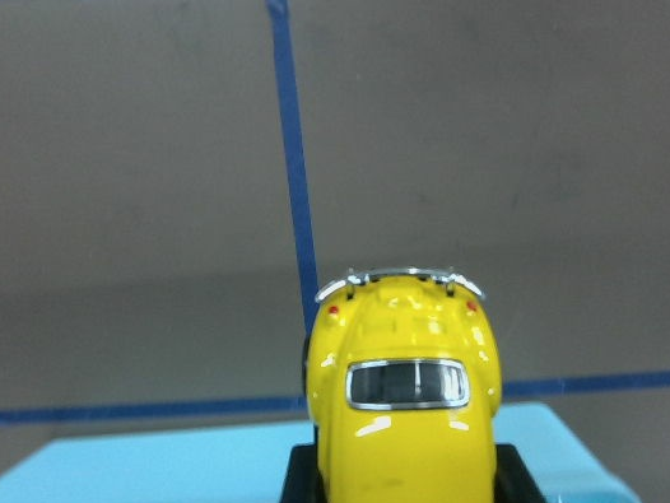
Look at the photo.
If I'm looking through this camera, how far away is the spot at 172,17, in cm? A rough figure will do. Looks like 31 centimeters.
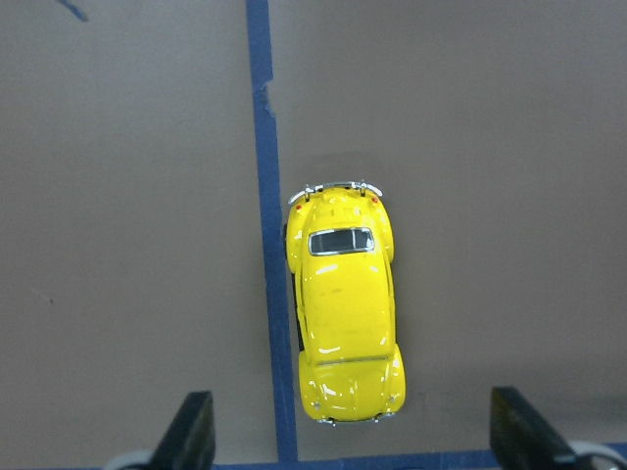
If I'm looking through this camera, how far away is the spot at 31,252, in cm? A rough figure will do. Looks like 22 centimeters.
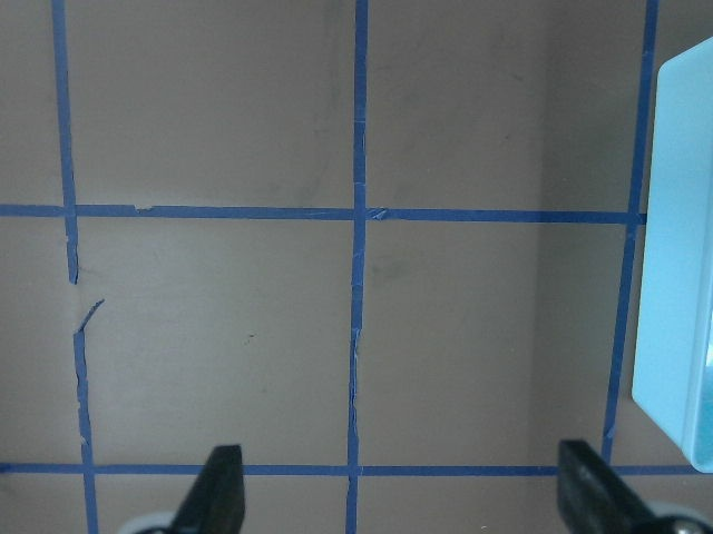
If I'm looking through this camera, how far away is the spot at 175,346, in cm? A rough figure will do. Looks like 46 centimeters.
